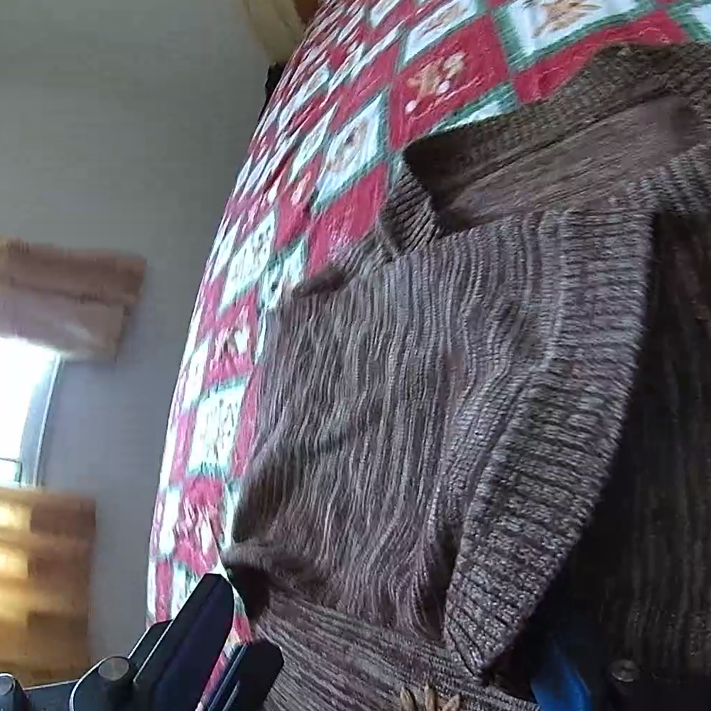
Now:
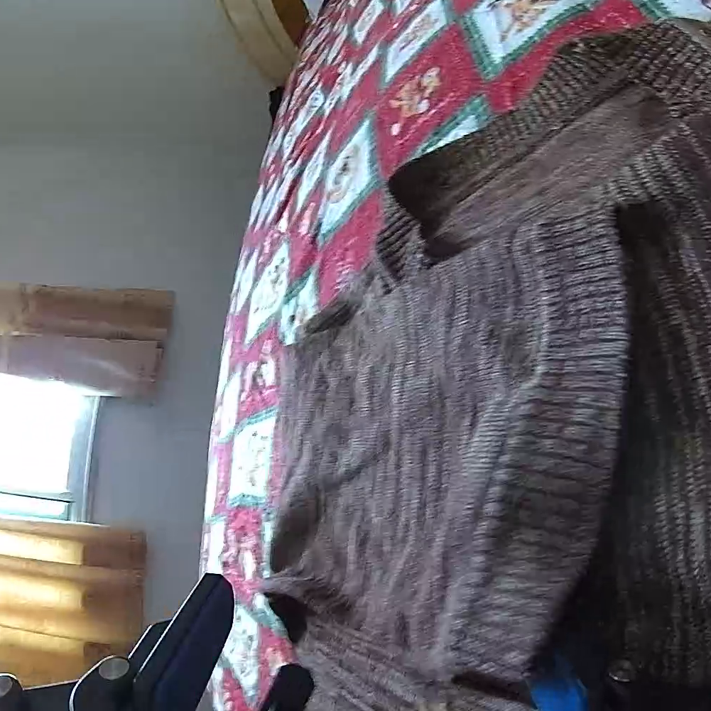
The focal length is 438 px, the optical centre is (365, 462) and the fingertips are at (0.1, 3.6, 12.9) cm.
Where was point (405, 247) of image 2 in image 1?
[413, 217]
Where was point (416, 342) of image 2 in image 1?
[420, 312]
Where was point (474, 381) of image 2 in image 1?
[480, 355]
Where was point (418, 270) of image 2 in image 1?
[427, 241]
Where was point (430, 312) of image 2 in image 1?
[438, 283]
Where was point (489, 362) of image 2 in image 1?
[497, 338]
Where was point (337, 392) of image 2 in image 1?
[323, 358]
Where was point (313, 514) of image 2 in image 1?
[286, 483]
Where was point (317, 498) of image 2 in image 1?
[292, 466]
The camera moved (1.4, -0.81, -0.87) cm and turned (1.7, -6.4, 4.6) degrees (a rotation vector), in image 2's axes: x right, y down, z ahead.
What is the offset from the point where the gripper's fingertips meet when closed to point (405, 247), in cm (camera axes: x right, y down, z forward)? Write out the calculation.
Match in image 1: (413, 217)
Lens distortion: large, but it has little effect on this depth
Corrected for the turn = (413, 217) rotated by (-1.7, 6.4, -4.6) degrees = (443, 225)
Disparity in x = 443 - 405 = 38 px
Pixels from centre = 443 - 365 = 78 px
Depth = (focal length × move right - pixels from centre × move ahead) / disparity = (438 × 1.4 - 78 × (-0.87)) / 38 = (613.2 - (-67.86)) / 38 = 681.06 / 38 = 17.9 cm
Right of the camera ≈ 1.8 cm
Down from the camera ≈ -9.6 cm
From the fingertips = (right, down, depth) - fingertips = (1.8, -9.6, 17.9) - (0.1, 3.6, 12.9) = (1.7, -13.2, 5.0) cm
Is that point where the fingertips would close? no
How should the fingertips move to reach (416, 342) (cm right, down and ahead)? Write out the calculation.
Match in image 1: (420, 312)
Lens distortion: small
Corrected for the turn = (420, 312) rotated by (-1.7, 6.4, -4.6) degrees = (458, 318)
Disparity in x = 458 - 416 = 42 px
Pixels from centre = 458 - 365 = 93 px
Depth = (focal length × move right - pixels from centre × move ahead) / disparity = (438 × 1.4 - 93 × (-0.87)) / 42 = (613.2 - (-80.91)) / 42 = 694.11 / 42 = 16.5 cm
Right of the camera ≈ 2.0 cm
Down from the camera ≈ -4.7 cm
From the fingertips = (right, down, depth) - fingertips = (2.0, -4.7, 16.5) - (0.1, 3.6, 12.9) = (1.9, -8.3, 3.6) cm
Is that point where the fingertips would close? no
